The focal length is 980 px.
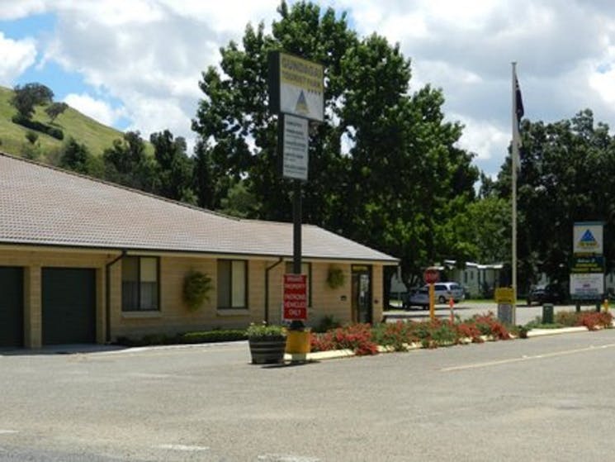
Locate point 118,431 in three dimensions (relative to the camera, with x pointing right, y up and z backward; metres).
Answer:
(-2.21, -2.34, -11.49)

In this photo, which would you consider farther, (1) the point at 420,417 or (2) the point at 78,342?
(2) the point at 78,342

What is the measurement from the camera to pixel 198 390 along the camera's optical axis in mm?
15891

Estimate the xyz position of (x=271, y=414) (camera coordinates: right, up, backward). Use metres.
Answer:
(-0.48, -2.43, -13.02)

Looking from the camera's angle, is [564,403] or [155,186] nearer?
[564,403]

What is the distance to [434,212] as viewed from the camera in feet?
199

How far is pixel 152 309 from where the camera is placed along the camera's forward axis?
98.9 feet

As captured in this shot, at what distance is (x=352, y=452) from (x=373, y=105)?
41350mm

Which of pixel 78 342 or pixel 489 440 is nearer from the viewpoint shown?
pixel 489 440

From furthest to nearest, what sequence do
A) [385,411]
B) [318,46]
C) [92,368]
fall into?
1. [318,46]
2. [92,368]
3. [385,411]

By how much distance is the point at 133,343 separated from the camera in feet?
90.6

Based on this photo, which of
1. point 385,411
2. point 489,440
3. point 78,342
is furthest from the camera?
point 78,342

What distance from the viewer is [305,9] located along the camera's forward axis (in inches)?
2083

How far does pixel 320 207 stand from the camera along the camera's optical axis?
52.7 meters

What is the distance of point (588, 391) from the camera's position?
51.8 feet

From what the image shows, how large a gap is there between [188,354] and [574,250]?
22.8m

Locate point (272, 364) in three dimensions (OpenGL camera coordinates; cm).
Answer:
(-76, -286, -2095)

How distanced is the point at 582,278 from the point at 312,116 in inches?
901

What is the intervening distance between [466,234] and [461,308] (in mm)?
10057

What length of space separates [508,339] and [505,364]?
33.4 feet

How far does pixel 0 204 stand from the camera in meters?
27.7

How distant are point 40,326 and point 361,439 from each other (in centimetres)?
1721

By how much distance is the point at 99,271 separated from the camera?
92.7ft
